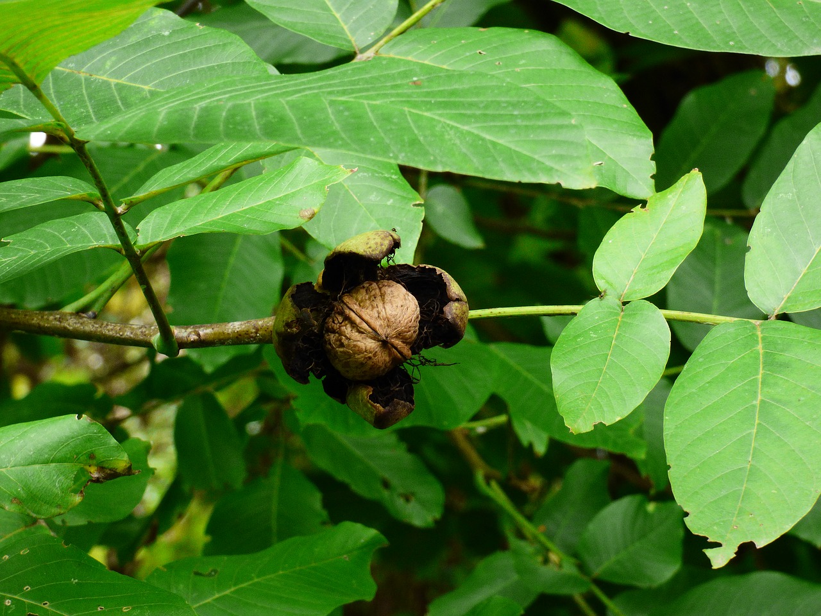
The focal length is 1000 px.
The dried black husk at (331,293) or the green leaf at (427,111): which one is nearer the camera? green leaf
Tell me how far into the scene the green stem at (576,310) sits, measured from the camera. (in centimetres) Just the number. 35.0
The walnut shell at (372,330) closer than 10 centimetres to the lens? No.
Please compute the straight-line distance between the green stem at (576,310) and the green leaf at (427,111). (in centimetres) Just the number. 9.8
